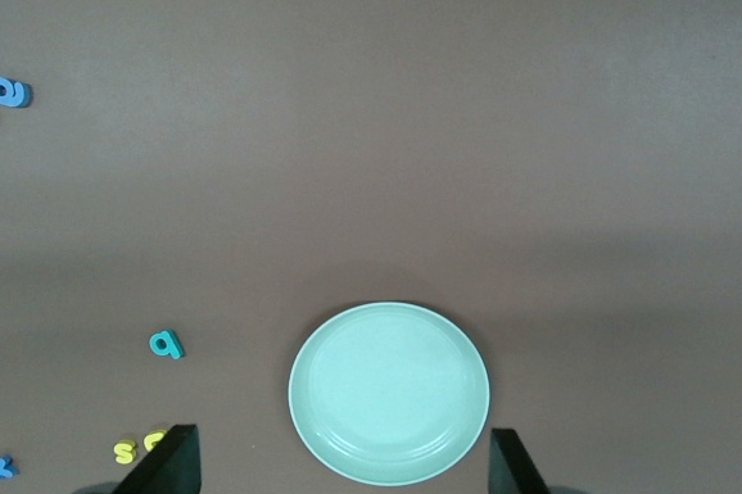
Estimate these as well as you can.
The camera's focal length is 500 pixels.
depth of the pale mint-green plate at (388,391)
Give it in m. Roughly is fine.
Approximately 0.51 m.
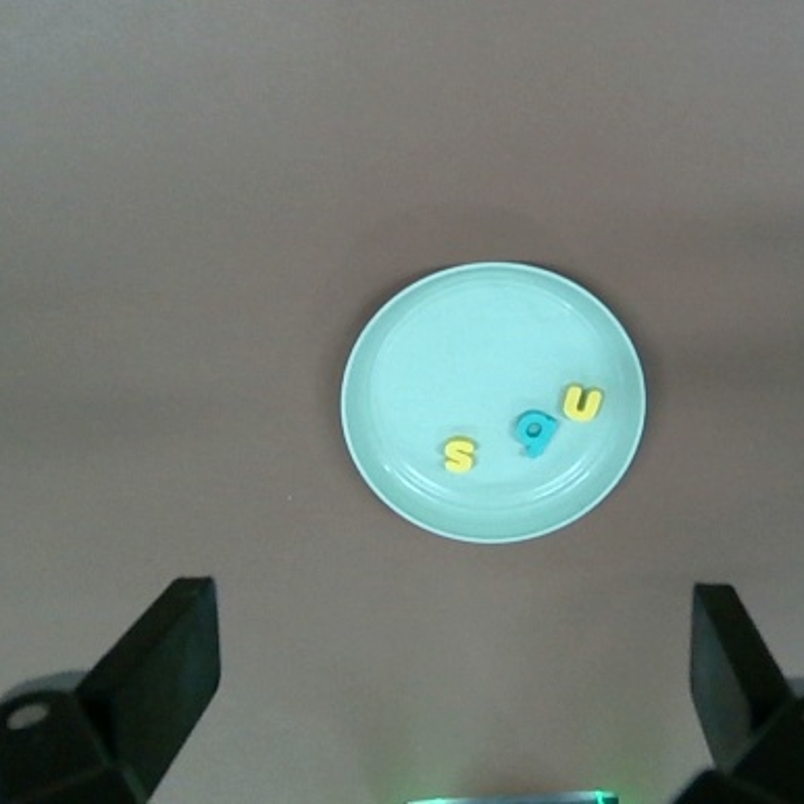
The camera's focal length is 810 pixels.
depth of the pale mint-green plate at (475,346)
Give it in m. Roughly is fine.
Approximately 0.53 m.
